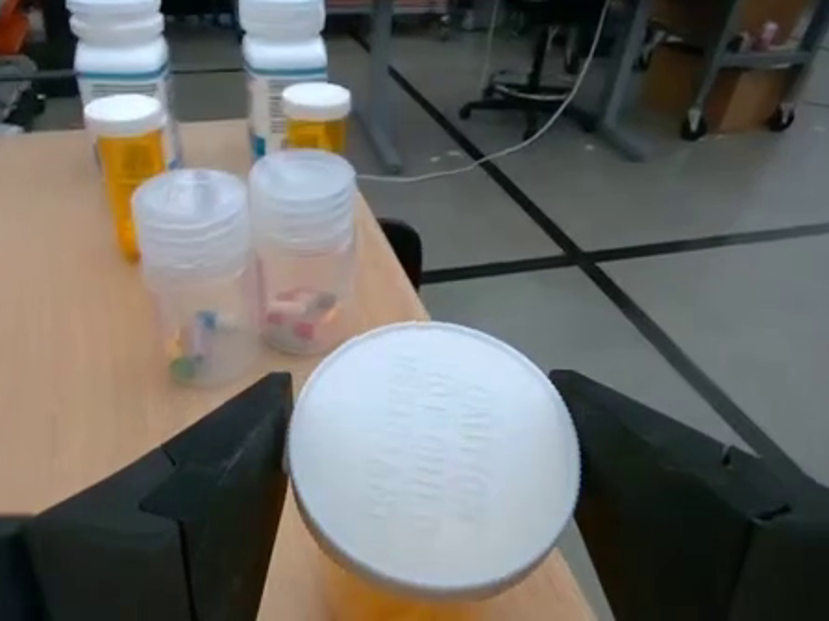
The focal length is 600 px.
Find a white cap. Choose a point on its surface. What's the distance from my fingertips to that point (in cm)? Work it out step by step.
Where the fingertips would meet: at (417, 394), depth ≈ 10.9 cm
White cap: at (433, 444), depth ≈ 9.0 cm
Forward = object depth - fingertip depth = 9.0 - 10.9 = -1.9 cm
Right of the fingertips ≈ 0.1 cm
Down from the fingertips ≈ 0.4 cm
Total distance = √(forward² + right² + down²) = √((-1.9)² + 0.1² + 0.4²) = 1.9 cm
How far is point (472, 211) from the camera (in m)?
2.272
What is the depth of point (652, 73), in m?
3.131
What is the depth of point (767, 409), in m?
1.514
